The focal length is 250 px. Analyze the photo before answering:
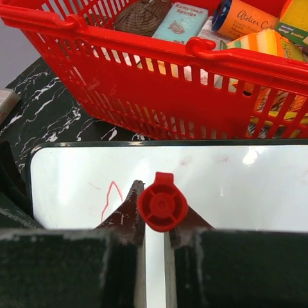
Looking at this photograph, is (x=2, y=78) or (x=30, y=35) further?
(x=2, y=78)

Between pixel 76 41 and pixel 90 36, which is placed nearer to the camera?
pixel 90 36

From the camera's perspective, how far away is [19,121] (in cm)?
55.6

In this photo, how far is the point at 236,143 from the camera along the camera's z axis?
0.212 metres

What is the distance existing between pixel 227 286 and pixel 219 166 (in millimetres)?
182

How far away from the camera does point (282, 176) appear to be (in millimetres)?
203

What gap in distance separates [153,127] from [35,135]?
0.267 m

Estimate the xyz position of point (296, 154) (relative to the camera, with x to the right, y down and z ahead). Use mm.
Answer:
(117, 0, 202)

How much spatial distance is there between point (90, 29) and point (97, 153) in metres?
0.141

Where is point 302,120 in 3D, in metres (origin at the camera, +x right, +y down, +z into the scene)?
(0.151, -0.033, 0.249)

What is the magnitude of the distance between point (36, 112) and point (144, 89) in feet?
1.116

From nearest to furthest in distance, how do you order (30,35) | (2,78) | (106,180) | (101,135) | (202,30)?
1. (106,180)
2. (30,35)
3. (202,30)
4. (101,135)
5. (2,78)

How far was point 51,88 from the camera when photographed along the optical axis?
23.58 inches

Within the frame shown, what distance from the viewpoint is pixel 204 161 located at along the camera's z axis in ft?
0.707

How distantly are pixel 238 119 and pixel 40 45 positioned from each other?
11.41 inches

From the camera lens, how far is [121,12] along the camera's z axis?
19.72 inches

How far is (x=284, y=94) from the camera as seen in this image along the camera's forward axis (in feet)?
0.778

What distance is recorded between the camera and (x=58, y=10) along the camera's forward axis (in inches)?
15.85

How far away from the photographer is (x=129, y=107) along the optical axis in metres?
0.396

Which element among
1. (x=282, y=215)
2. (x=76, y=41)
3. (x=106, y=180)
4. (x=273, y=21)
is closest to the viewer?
(x=282, y=215)

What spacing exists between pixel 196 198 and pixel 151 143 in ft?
0.204

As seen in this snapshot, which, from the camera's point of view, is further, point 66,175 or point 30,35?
point 30,35

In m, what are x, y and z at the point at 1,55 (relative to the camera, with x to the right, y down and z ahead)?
(-0.371, -0.240, 0.618)
